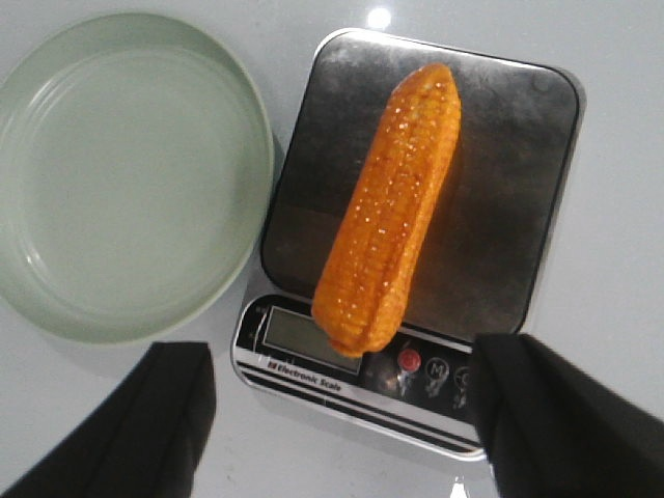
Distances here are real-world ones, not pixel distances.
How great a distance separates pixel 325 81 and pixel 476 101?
0.08m

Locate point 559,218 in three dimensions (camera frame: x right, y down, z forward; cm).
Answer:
(12.7, -1.0, 28.4)

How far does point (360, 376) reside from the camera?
268mm

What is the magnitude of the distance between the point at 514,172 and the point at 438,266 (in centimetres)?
5.9

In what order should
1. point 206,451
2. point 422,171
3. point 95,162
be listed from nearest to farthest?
point 422,171, point 206,451, point 95,162

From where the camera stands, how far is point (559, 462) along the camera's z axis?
75 millimetres

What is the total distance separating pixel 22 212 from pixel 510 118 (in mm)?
299

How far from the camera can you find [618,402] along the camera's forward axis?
0.08 meters

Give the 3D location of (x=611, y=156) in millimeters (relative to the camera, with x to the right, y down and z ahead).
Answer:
(155, -44, 283)

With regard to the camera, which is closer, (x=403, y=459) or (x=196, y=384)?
(x=196, y=384)

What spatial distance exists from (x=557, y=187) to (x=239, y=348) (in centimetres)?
18.4

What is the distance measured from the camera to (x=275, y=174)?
302 mm

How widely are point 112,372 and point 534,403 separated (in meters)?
0.29

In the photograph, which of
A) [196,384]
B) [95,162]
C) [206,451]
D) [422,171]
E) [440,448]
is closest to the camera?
[196,384]

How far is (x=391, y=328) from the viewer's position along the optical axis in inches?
8.84

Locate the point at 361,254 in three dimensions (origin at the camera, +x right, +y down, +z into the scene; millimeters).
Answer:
(14, 8, 222)

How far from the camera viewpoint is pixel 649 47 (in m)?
0.29

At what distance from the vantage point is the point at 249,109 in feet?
0.98

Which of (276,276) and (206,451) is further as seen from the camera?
(206,451)

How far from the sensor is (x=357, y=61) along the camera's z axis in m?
0.27

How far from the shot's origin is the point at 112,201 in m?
0.32

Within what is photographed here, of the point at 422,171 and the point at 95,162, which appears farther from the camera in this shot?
the point at 95,162

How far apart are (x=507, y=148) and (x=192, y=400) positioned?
0.687 ft
